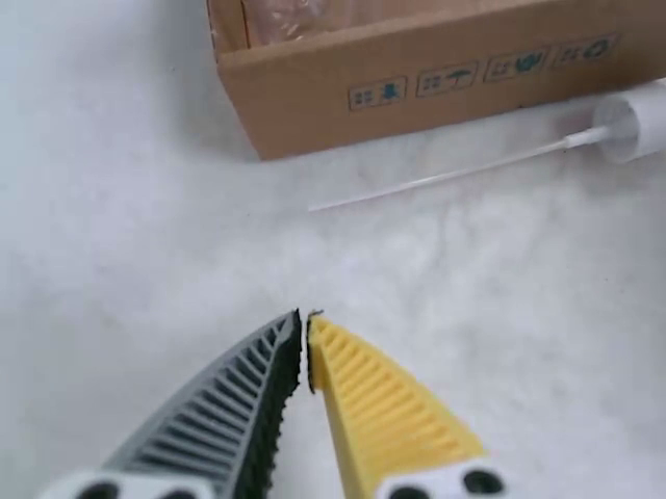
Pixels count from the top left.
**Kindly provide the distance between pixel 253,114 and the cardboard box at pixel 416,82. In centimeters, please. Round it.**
Somewhere around 7 cm.

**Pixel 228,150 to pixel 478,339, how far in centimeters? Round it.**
About 16 cm.

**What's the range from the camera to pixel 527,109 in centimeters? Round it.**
The camera is 24 cm from pixel 527,109.

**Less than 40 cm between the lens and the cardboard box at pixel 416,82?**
yes

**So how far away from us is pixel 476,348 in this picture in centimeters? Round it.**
Somewhere near 21 cm.

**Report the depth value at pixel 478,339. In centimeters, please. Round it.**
That's 22 cm.

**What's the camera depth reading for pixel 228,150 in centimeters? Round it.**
25 cm, roughly.

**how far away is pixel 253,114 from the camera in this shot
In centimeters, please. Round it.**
About 20 cm from the camera.

